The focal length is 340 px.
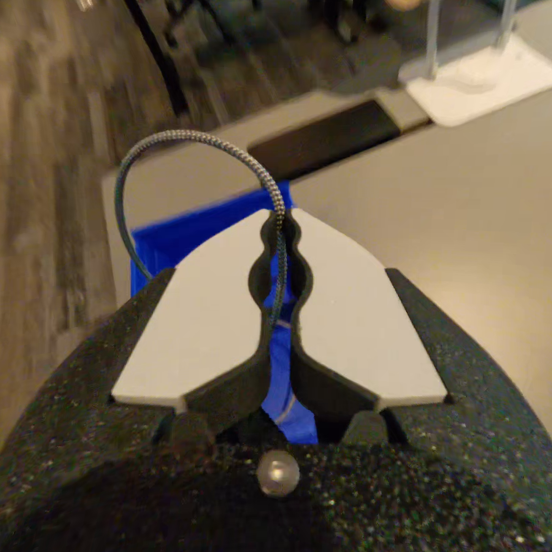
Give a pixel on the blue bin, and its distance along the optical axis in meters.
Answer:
[183,241], 0.471 meters

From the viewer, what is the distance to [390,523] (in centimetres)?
4.9

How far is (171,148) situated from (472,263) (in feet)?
1.769

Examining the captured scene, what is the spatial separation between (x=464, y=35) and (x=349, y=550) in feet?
2.714

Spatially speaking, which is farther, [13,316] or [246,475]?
[13,316]

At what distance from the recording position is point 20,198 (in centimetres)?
177.9

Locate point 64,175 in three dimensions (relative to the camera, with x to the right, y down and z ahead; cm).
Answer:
(-113.3, -55.3, 179.1)

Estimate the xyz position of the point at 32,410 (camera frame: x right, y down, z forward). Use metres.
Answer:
(-0.044, 0.024, 0.065)

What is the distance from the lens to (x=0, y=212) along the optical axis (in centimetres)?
176.7

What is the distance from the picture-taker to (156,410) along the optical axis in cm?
6.5

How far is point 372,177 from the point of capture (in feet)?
1.719

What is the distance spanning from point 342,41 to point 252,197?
1.932 meters

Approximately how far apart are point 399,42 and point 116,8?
212.8cm

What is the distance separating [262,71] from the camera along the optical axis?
183.8cm

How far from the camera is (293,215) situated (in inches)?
4.72

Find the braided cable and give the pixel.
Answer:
[194, 136]

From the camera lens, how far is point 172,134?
14.0cm

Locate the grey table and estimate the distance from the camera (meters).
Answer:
[512,254], 0.442 meters

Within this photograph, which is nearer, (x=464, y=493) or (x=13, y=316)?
(x=464, y=493)

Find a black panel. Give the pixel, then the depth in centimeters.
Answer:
(319, 140), 56.9 centimeters
